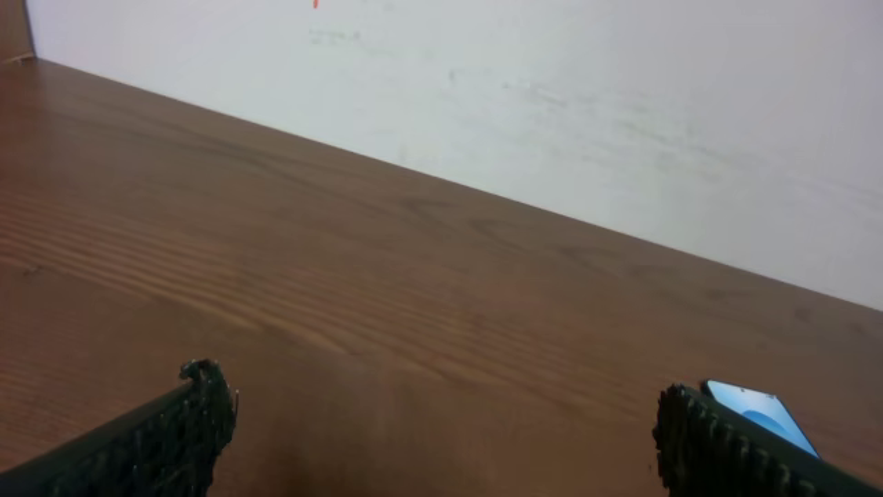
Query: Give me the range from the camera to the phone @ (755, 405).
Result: 38.1 centimeters
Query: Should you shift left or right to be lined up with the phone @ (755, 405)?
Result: right
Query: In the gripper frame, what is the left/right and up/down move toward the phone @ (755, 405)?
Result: 26.7 centimeters right, 21.6 centimeters down
